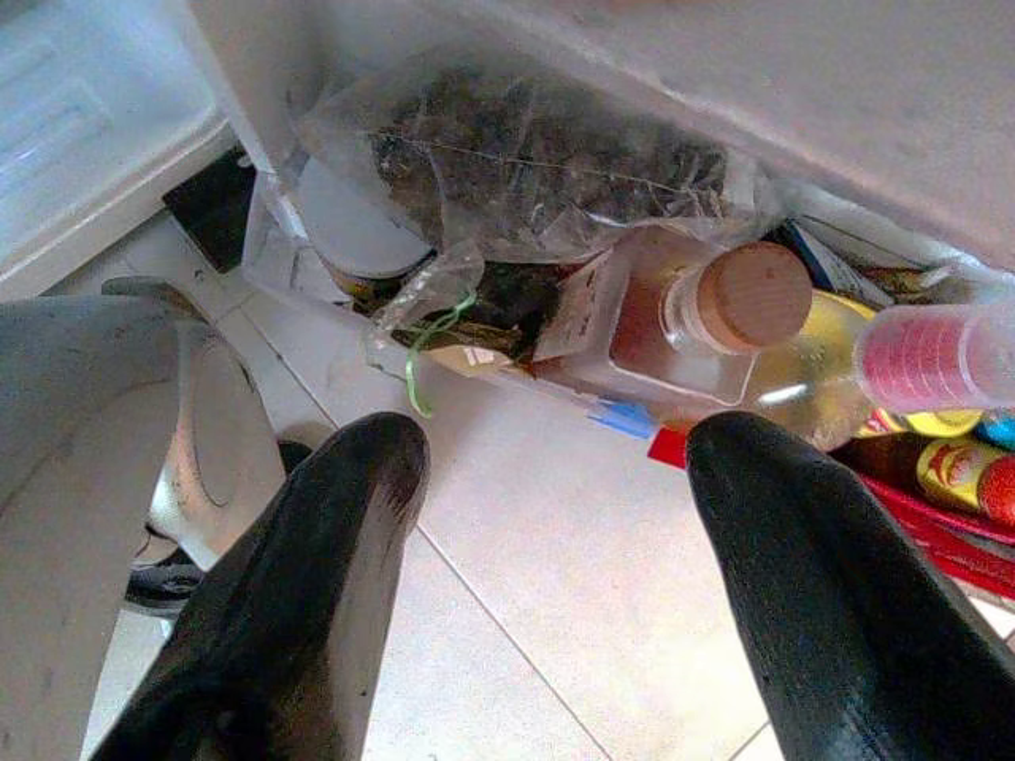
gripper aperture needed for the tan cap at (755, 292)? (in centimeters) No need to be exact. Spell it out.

Three centimetres

